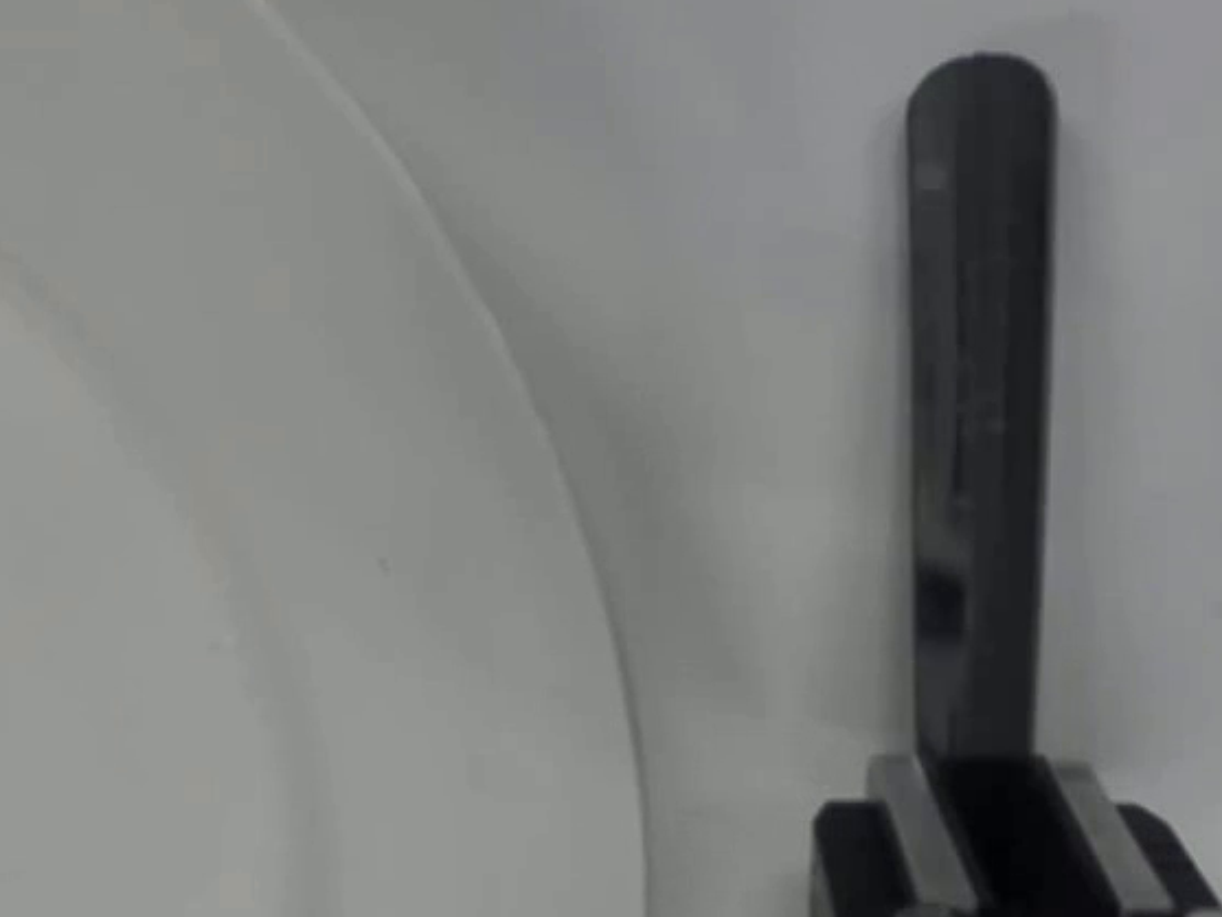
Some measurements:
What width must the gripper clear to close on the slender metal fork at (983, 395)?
1.5 centimeters.
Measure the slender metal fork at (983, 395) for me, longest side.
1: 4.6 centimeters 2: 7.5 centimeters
2
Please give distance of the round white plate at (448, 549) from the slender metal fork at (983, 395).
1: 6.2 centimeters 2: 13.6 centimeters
1
